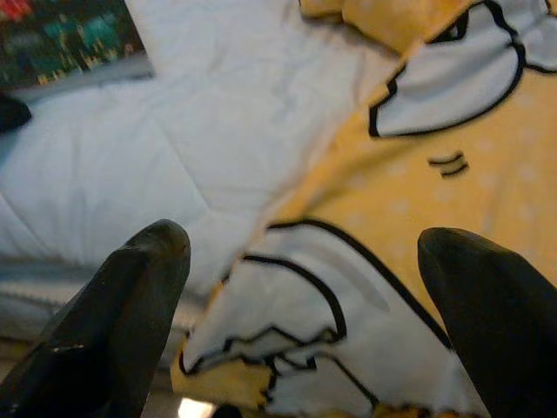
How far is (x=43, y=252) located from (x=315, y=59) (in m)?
0.244

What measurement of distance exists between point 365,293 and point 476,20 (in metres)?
0.186

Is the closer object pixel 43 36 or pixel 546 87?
pixel 546 87

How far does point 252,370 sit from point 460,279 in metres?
0.218

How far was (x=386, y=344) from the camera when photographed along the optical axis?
221 millimetres

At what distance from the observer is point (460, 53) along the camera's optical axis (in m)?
0.223

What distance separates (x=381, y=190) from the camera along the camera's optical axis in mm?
211

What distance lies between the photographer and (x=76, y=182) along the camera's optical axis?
23.6 cm

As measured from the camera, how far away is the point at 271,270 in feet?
0.696

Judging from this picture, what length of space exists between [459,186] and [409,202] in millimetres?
31

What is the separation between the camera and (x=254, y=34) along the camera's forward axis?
0.297 m

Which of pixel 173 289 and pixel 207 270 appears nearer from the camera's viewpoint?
pixel 173 289

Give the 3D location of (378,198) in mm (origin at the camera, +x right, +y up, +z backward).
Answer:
(60, 5, -210)

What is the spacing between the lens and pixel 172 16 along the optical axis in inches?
12.17

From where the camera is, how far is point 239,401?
0.295 meters

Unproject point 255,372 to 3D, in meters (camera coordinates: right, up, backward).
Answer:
(-0.016, -0.124, -0.266)

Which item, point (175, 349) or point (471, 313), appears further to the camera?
point (175, 349)

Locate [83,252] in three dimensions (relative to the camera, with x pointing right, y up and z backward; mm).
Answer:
(-132, -31, -241)

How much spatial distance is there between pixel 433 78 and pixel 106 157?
0.221 meters

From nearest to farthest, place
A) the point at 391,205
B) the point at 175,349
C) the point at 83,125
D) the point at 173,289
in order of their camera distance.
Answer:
the point at 173,289
the point at 391,205
the point at 83,125
the point at 175,349

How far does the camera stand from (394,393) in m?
0.250

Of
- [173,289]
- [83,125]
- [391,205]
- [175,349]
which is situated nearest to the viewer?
[173,289]

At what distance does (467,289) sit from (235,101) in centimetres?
21.4
